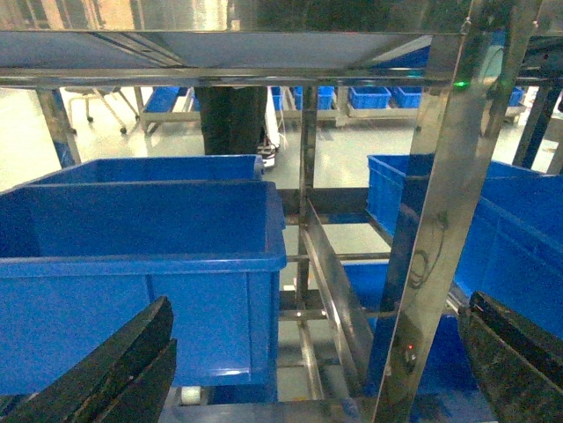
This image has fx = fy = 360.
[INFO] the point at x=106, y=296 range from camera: 36.2 centimetres
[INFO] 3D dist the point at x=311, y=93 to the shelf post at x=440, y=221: 73.2 centimetres
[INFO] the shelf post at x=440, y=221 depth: 24.1 centimetres
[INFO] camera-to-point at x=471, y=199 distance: 23.4 centimetres
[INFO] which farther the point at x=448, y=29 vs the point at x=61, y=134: the point at x=61, y=134
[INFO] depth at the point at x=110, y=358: 7.5 centimetres
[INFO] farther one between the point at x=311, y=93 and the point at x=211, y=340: the point at x=311, y=93
